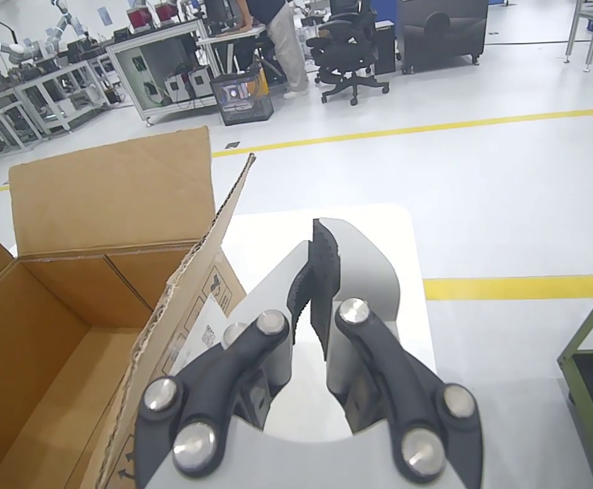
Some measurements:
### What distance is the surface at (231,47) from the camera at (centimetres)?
~286.0 cm.

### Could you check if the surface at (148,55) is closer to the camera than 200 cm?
No.

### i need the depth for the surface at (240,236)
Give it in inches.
~23.5 in.

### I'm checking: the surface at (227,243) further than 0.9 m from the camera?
No.

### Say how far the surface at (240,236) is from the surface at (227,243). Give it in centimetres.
~2.7 cm.

